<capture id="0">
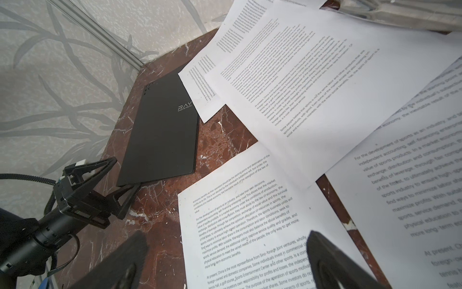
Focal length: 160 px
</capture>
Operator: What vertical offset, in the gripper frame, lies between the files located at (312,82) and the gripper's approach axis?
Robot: Up by 0.058 metres
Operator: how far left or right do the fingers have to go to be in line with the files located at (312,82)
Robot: Right by 0.127 metres
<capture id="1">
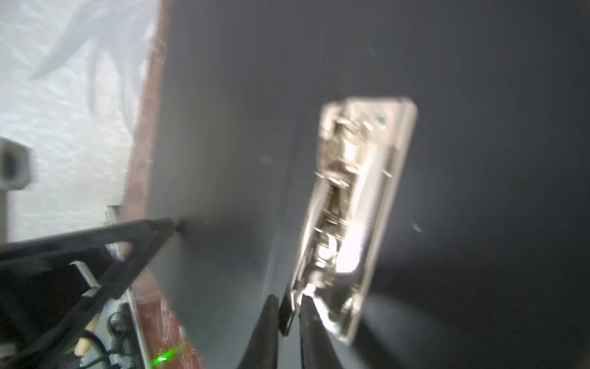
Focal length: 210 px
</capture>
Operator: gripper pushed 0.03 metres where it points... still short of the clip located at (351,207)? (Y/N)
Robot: N
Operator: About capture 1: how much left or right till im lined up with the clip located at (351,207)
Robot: Right by 0.030 metres
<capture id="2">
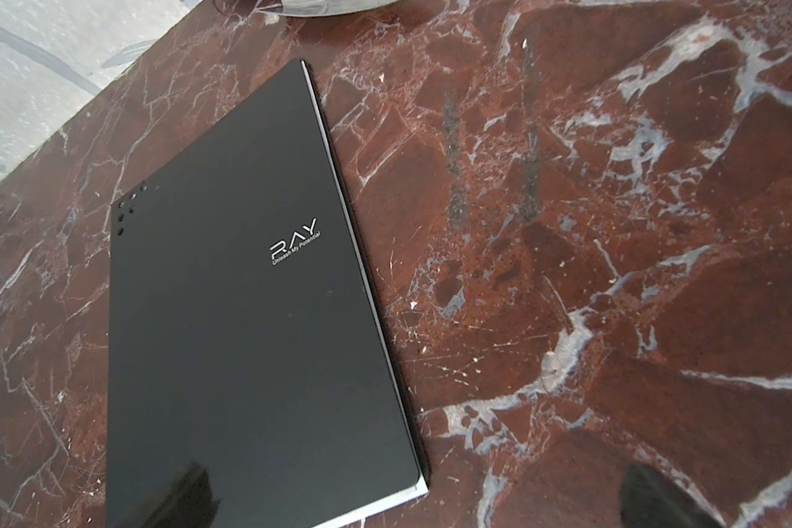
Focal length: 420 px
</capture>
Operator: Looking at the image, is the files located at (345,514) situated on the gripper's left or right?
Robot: Left
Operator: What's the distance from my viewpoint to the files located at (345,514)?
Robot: 0.223 metres
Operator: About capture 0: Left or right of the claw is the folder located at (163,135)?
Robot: Left
